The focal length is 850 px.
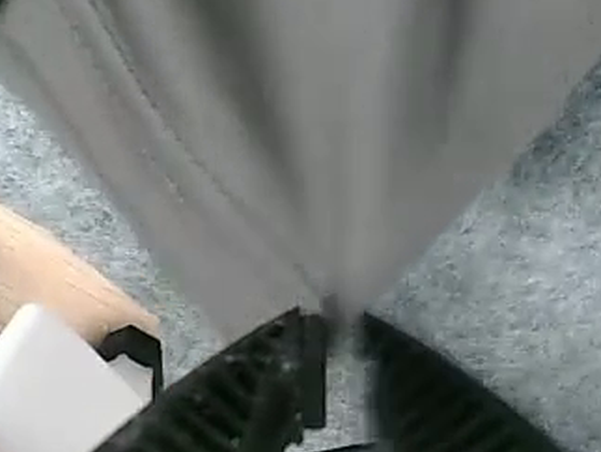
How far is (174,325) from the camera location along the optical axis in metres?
0.22

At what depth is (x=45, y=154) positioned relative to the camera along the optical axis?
0.20 meters

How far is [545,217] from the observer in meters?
0.19

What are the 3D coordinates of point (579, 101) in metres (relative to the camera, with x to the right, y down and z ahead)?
(0.061, -0.027, 0.182)

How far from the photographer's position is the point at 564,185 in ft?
0.62

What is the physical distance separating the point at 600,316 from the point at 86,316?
0.13 m

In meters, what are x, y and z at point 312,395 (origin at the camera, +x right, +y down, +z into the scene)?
(0.002, 0.025, 0.127)

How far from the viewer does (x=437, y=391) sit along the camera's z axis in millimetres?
115

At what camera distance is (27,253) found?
21.6cm

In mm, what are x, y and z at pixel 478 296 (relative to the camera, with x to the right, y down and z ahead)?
(44, 17, 204)

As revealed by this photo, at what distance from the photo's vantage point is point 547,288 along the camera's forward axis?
202mm

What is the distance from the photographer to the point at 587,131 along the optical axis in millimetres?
185

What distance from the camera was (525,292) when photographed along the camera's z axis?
20.3 cm
